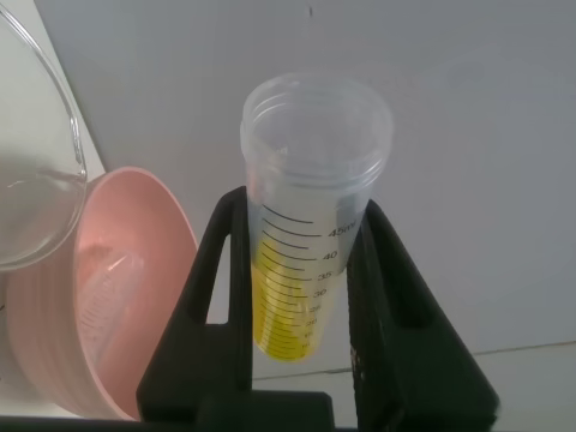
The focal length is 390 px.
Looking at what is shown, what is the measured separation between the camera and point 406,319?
8.4 cm

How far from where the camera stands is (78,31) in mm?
280

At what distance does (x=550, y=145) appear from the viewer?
301 millimetres

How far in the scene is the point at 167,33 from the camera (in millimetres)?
279

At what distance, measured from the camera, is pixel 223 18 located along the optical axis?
10.83 inches

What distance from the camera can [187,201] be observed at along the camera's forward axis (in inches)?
13.00

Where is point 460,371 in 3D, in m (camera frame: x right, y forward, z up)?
(0.030, 0.071, -0.028)

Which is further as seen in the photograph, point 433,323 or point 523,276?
point 523,276

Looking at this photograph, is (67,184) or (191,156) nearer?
(67,184)

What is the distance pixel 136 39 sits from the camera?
282 mm

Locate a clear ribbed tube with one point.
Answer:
[105,305]

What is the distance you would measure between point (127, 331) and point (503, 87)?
0.316 meters

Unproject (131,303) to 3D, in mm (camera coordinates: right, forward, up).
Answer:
(-112, 271, -62)

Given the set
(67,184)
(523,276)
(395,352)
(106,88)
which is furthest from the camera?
(523,276)

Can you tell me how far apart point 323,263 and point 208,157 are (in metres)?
0.225

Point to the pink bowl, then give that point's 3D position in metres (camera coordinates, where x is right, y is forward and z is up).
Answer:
(165, 240), at (-0.092, 0.285, -0.018)

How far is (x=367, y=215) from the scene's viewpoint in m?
0.110

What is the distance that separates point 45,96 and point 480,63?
0.309 m
